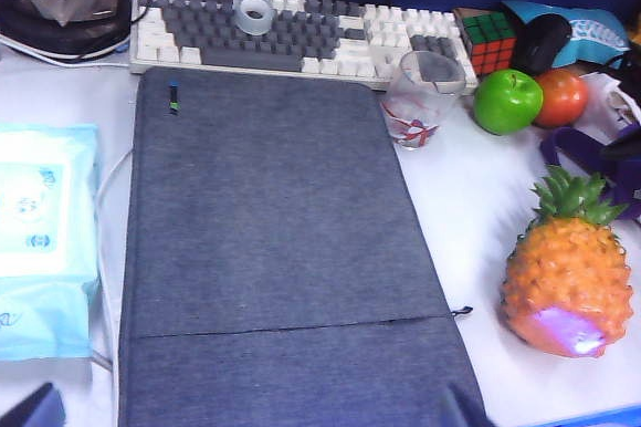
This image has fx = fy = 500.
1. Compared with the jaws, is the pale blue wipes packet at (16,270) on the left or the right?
From what I can see, left.
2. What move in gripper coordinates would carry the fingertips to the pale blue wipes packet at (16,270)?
Go 18.9 cm left, 14.1 cm down and 21.5 cm forward.
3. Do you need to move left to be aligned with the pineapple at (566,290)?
no
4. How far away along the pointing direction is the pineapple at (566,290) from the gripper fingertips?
About 27.1 cm.
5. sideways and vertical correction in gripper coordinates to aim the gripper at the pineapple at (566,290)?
The sideways and vertical offset from the gripper's axis to the pineapple at (566,290) is 23.5 cm right and 20.3 cm down.
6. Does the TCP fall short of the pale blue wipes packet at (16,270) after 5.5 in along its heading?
yes
